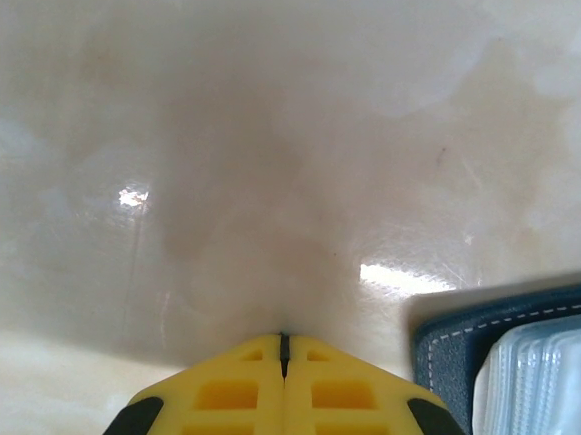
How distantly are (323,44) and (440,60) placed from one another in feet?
0.067

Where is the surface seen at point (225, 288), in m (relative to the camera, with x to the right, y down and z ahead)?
(-0.014, 0.015, 0.084)

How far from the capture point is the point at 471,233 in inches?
3.22

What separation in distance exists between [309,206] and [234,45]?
0.032m

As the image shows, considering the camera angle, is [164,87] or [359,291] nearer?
[164,87]

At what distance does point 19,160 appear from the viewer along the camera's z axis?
0.230ft

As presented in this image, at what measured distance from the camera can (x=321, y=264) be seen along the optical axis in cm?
8.3

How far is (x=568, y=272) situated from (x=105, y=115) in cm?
10.1

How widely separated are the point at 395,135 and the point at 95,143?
0.054m

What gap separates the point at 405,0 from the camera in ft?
0.206

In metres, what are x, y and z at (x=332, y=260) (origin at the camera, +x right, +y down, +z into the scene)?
(0.009, 0.009, 0.083)

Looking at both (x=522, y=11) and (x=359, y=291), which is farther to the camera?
(x=359, y=291)

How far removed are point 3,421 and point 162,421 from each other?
7.1cm

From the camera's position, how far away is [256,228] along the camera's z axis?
79mm

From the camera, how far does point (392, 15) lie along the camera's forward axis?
0.064 meters

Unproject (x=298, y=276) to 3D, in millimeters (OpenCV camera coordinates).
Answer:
(2, 13, 84)

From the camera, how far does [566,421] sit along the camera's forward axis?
0.315ft

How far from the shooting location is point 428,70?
0.222ft

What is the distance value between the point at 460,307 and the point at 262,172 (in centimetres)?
5.5

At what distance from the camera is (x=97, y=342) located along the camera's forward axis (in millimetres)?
89
